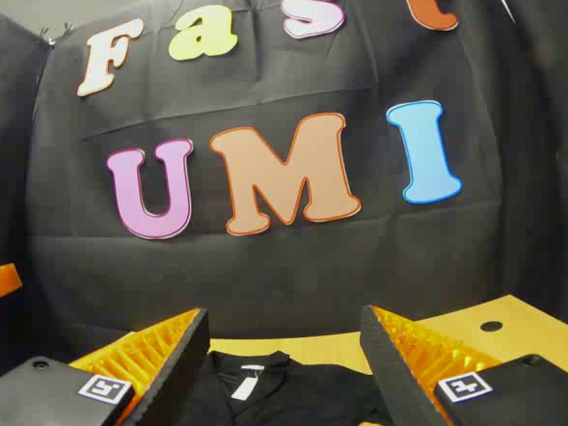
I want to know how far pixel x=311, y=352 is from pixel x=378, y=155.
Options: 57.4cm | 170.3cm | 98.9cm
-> 57.4cm
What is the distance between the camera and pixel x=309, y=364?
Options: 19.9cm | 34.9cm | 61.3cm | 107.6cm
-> 61.3cm
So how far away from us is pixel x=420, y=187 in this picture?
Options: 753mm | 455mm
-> 753mm
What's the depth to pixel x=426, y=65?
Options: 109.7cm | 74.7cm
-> 74.7cm
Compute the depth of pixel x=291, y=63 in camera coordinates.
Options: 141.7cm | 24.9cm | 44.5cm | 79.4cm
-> 79.4cm
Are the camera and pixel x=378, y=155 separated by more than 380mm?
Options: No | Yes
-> Yes
